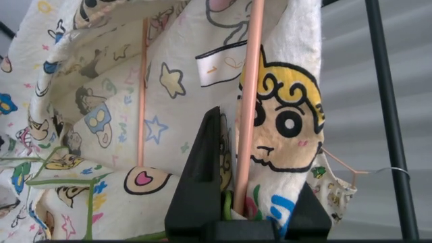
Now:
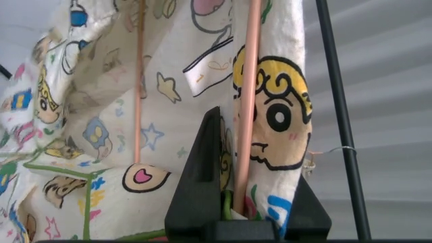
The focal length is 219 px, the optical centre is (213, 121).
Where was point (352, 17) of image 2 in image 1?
[406, 23]
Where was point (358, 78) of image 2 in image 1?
[413, 91]
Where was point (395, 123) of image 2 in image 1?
out of view
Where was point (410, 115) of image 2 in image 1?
out of view
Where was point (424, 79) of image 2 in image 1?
out of view
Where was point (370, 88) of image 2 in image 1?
[429, 102]
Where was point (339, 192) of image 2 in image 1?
[386, 215]
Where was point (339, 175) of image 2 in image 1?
[386, 198]
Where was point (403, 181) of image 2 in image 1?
out of view
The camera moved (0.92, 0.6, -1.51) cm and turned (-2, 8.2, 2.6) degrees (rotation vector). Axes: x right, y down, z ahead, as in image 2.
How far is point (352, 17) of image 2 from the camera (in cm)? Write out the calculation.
Same point in image 1: (406, 23)
Lens distortion: too large to triangulate
Estimated depth ≈ 106.1 cm
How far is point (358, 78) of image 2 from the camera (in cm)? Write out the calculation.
Same point in image 1: (413, 91)
Lens distortion: too large to triangulate
Estimated depth ≈ 101.6 cm
